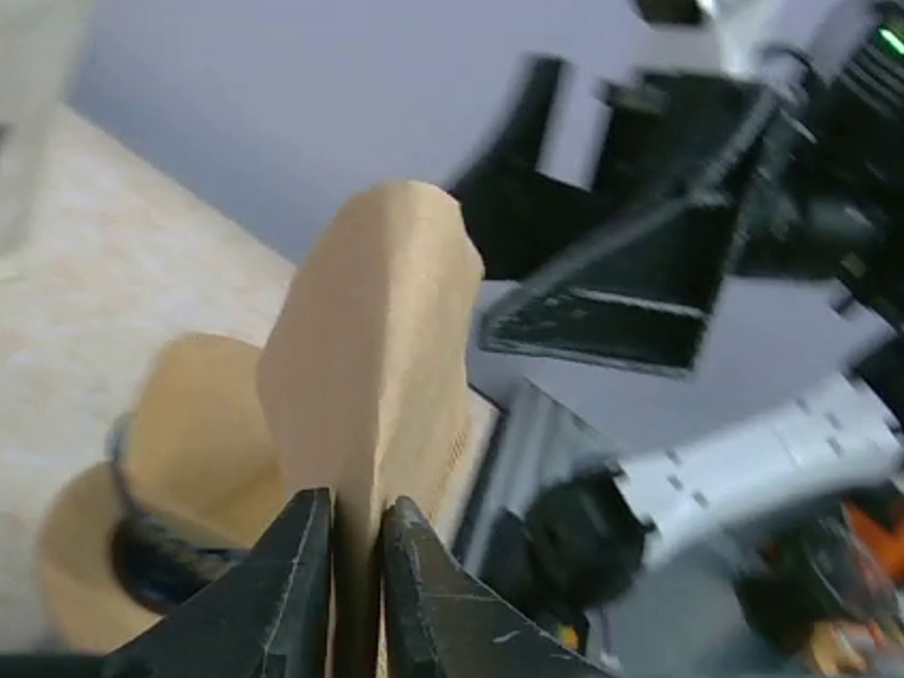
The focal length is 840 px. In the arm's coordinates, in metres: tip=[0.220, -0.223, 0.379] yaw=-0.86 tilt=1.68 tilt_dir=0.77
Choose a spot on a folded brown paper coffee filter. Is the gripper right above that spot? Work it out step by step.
Folded brown paper coffee filter: pixel (377, 356)
Going straight down, the gripper lands at: (351, 517)
Gap right in the picture ≈ -0.007 m (measured parallel to the ground, though from here the point appears right of the landing spot)
Gap up in the picture ≈ 0.013 m
Picture right, in the arm's axes = (cos(yaw), sin(yaw)) = (cos(-0.86), sin(-0.86)) = (0.652, -0.758)
Picture up, in the arm's axes = (-sin(yaw), cos(yaw)) = (0.758, 0.652)
Move = gap right × picture right + gap up × picture up = -0.007 × (0.652, -0.758) + 0.013 × (0.758, 0.652) = (0.005, 0.014) m
Goal = tip + move = (0.220, -0.223) + (0.005, 0.014) = (0.225, -0.209) m
Distance to move = √(0.005² + 0.014²) = 0.015 m
Lined up (within 0.02 m)? 0.015 < 0.02, so yes
